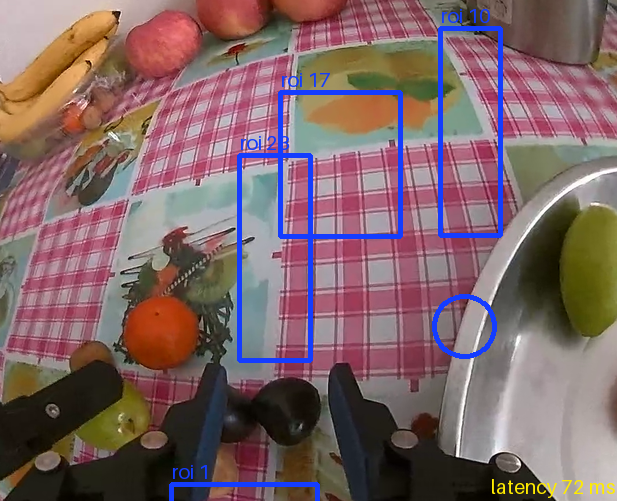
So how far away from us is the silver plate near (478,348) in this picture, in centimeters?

10.6

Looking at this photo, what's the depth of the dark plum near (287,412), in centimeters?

12.2

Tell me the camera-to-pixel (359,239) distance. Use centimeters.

17.1

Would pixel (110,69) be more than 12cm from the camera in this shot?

yep

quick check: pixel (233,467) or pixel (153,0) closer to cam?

pixel (233,467)

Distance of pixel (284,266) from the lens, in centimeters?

17.5

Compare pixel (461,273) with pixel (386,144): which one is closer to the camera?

pixel (461,273)

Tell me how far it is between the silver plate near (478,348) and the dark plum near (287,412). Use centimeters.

7.2

